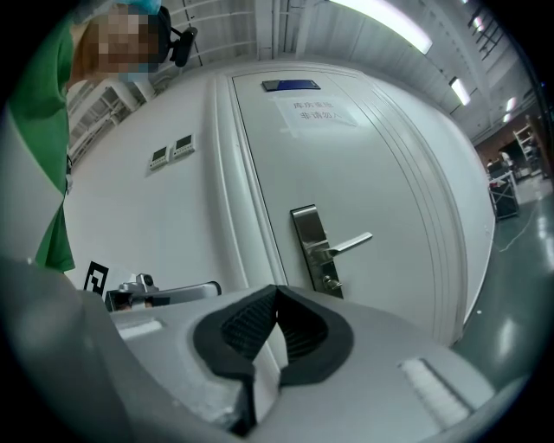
need distance the small key near (331, 281) to the spot at pixel (243, 311)
A: 1336 millimeters B: 314 millimeters C: 2754 millimeters D: 648 millimeters
-> B
Tell me the distance from the viewpoint to the spot at pixel (340, 278).
A: 712 millimeters B: 1053 millimeters C: 325 millimeters D: 481 millimeters
-> C
How far is the small key near (331, 281) from me, looking through this camera?
A: 442 millimeters B: 223 millimeters C: 159 millimeters D: 314 millimeters
-> D
